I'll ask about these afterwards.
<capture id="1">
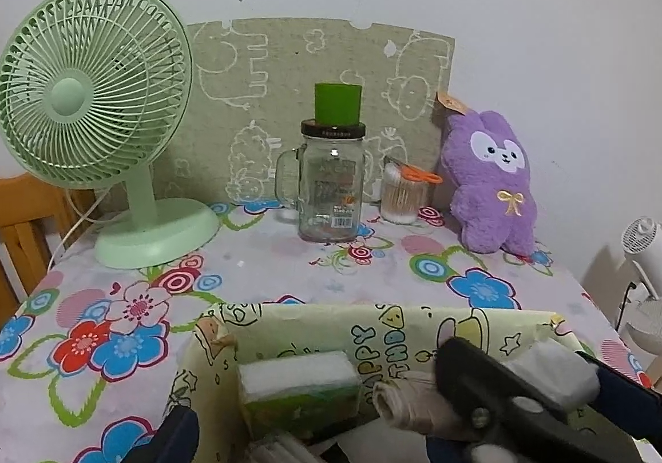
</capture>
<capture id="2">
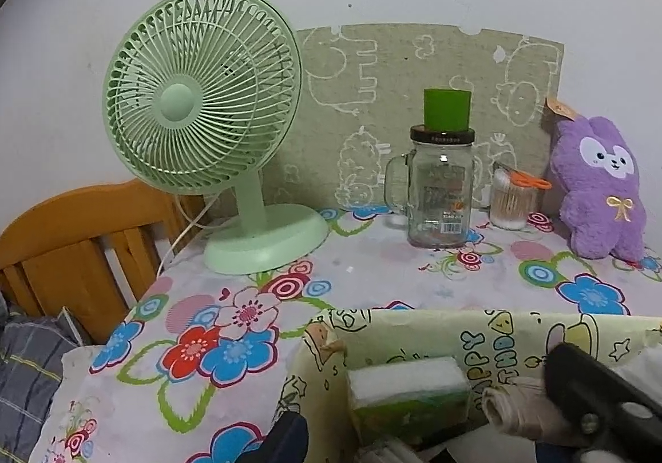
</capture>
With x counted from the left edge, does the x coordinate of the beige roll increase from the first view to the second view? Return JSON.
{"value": "yes"}

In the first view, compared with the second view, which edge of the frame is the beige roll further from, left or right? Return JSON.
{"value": "right"}

